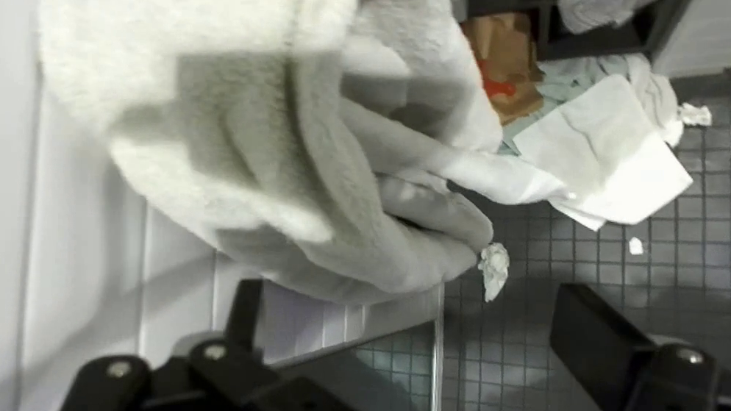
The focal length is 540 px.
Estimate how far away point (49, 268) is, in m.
0.24
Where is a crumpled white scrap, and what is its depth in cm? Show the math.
Pixel: (494, 270)
Opposite edges: (493, 242), (493, 300)
Apparent size = 300 - 242 = 58 px
Physical size: about 15.5 cm
Distance from the camera = focal length * physical size / apparent size = 540 * 15.5 / 58 = 144.3 cm
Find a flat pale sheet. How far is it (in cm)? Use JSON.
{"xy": [620, 151], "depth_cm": 125.5}
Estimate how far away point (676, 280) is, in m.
1.25
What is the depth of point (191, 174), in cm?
22.8
